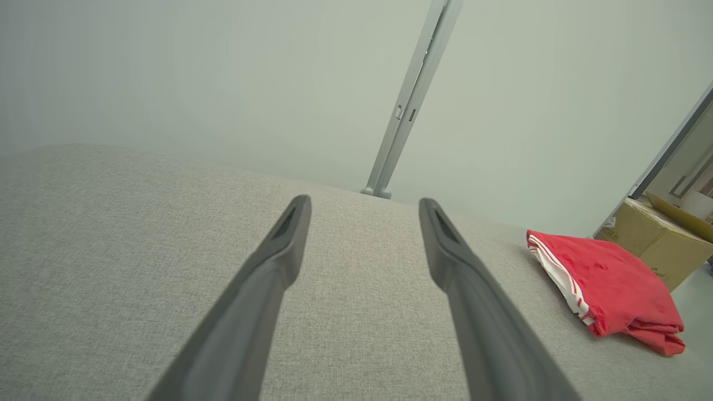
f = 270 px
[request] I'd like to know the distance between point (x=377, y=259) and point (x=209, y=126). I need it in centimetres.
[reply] 48.1 centimetres.
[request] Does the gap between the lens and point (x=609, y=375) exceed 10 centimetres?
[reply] Yes.
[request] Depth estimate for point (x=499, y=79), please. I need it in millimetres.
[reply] 702 millimetres.
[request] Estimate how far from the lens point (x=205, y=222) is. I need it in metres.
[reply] 0.295 metres.
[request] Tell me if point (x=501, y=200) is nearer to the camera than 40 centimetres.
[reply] No.
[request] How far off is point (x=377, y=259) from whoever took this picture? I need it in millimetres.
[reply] 329 millimetres.
